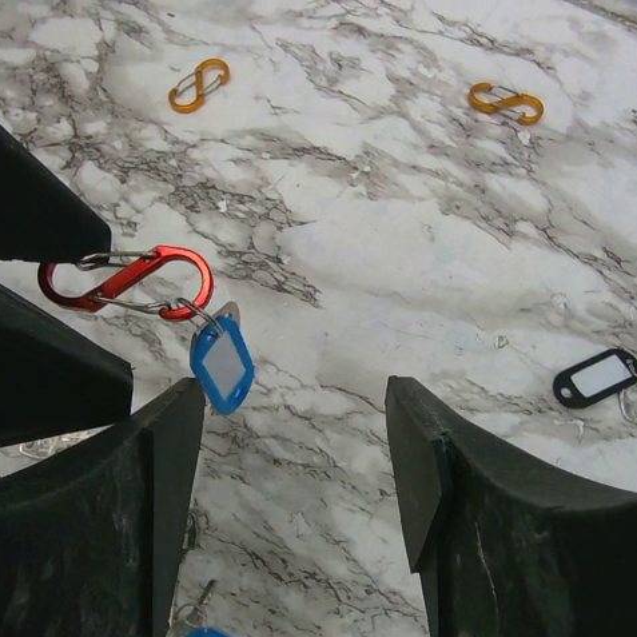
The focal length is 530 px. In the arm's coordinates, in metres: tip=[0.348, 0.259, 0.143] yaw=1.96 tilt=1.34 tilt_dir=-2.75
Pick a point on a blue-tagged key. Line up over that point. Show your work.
Blue-tagged key: at (222, 366)
Going straight down, the gripper lands at: (306, 470)
Offset right in the picture ≈ -0.025 m
Offset up in the picture ≈ 0.015 m
Picture right, in the arm's axes = (cos(yaw), sin(yaw)) = (cos(1.96), sin(1.96)) = (-0.379, 0.925)
Picture up, in the arm's axes = (-sin(yaw), cos(yaw)) = (-0.925, -0.379)
Move = offset right × picture right + offset up × picture up = -0.025 × (-0.379, 0.925) + 0.015 × (-0.925, -0.379) = (-0.004, -0.029) m
Goal = tip + move = (0.348, 0.259) + (-0.004, -0.029) = (0.344, 0.230) m
Length of the move = √((-0.004)² + (-0.029)²) = 0.029 m
Already lined up (within 0.02 m)? 0.029 ≥ 0.02, so no
